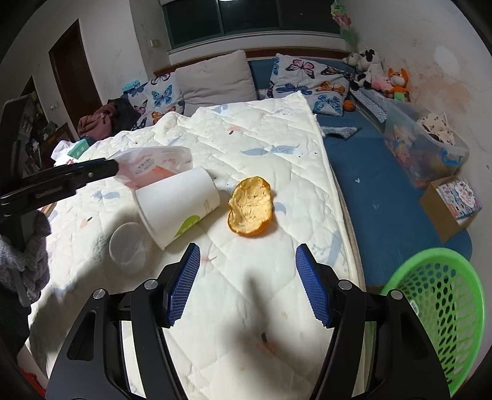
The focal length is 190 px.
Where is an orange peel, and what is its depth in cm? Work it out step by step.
Position in the image: (251, 211)
Edge pixels: (228, 205), (273, 207)
Size in pixels = √((273 - 228)² + (207 - 205)²) = 45 px
True size ≈ 5.0 cm
Distance from the camera = focal length × true size / size in pixels = 190 × 5.0 / 45 = 21.1 cm
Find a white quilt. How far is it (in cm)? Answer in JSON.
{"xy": [261, 138], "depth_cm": 32.8}
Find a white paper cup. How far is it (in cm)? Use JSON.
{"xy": [177, 206], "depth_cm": 17.8}
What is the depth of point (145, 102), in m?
1.33
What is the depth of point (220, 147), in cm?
33.0
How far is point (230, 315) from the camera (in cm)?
14.2
